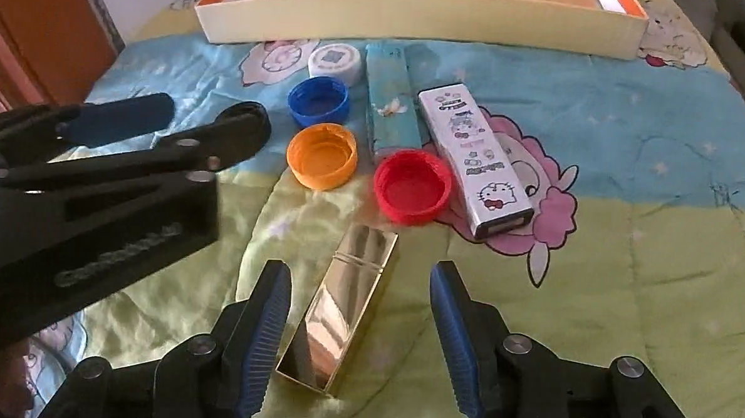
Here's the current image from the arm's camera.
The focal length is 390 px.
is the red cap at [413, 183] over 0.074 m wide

nope

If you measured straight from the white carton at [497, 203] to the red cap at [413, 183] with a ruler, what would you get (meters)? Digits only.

0.036

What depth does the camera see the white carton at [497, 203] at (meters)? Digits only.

0.142

